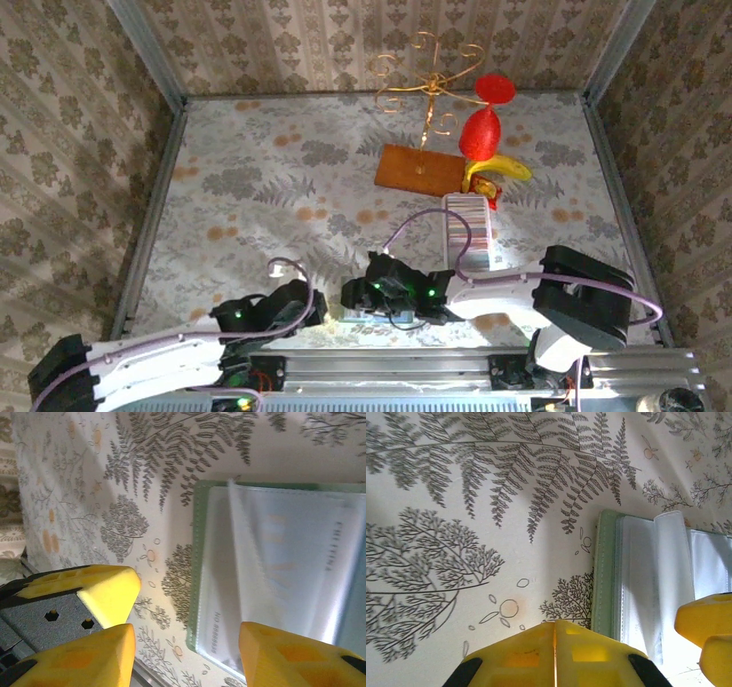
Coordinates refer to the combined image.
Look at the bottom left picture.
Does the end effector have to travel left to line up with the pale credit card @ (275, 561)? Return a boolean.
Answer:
False
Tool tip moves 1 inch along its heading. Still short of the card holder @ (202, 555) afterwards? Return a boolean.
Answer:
True
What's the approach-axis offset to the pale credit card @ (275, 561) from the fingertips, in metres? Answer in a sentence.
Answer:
The forward offset of the pale credit card @ (275, 561) from the gripper's fingertips along the gripper's axis is 0.013 metres.
